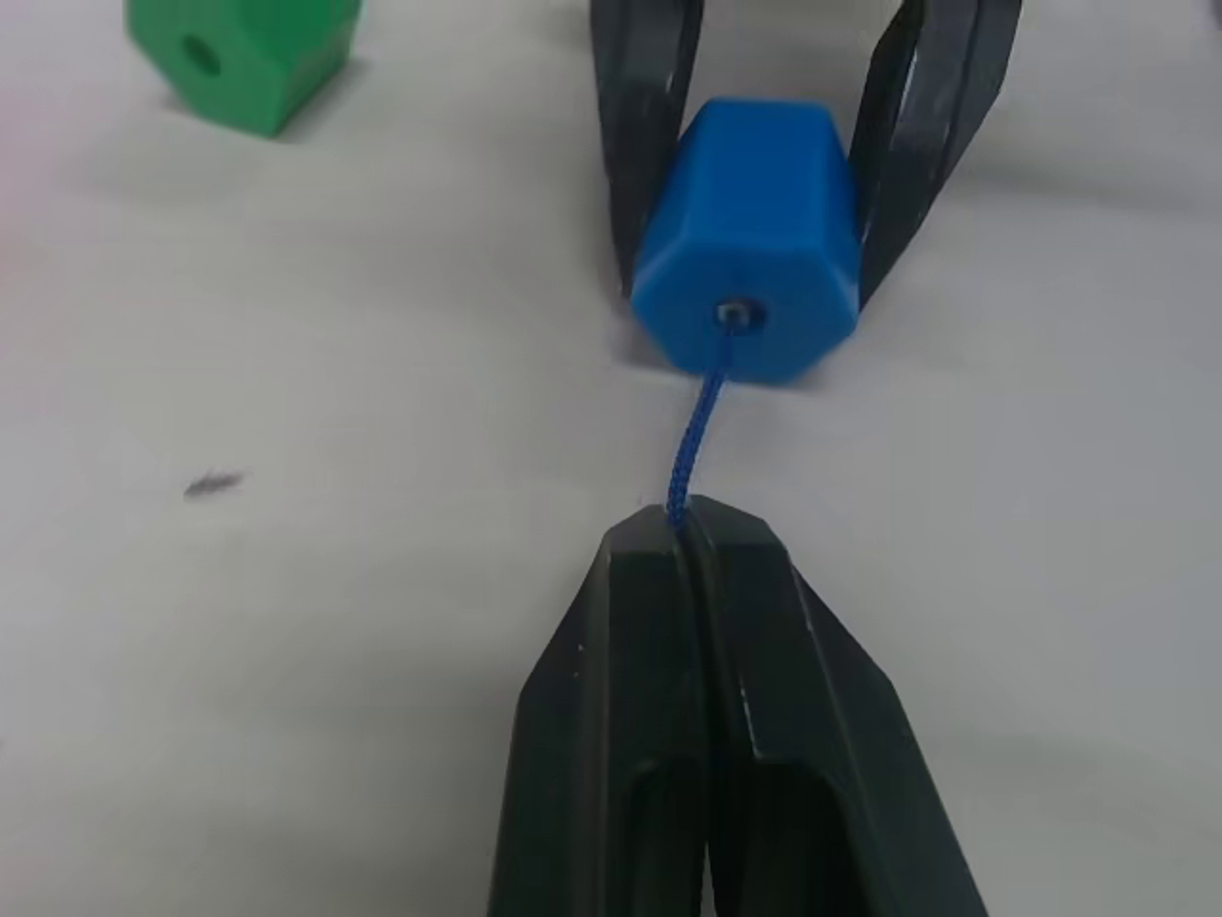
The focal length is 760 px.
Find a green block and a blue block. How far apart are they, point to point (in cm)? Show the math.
Green block: pixel (243, 62), depth ≈ 13.3 cm
Blue block: pixel (753, 228), depth ≈ 9.7 cm
Gap in the image plane ≈ 9.3 cm
Depth gap = 13.3 − 9.7 = 3.6 cm
Distance = √(gap in the image plane² + depth gap²) = √(9.3² + 3.6²) = 10.0 cm
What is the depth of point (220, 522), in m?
0.110
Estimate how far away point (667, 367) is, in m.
0.123
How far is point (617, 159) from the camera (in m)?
0.112
